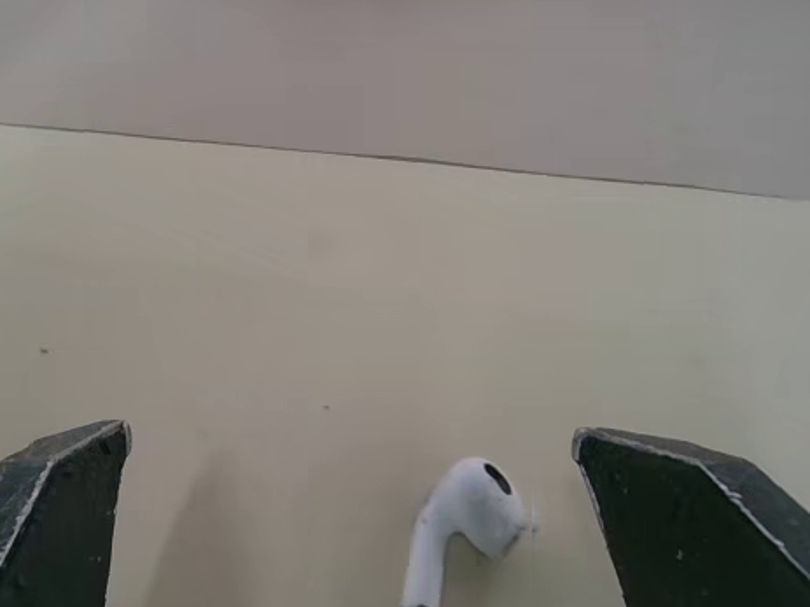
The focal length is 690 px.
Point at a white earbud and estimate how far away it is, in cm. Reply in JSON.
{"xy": [473, 502], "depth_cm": 11.0}
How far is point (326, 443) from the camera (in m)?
0.125
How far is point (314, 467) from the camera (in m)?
0.122
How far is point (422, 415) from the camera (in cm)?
12.7
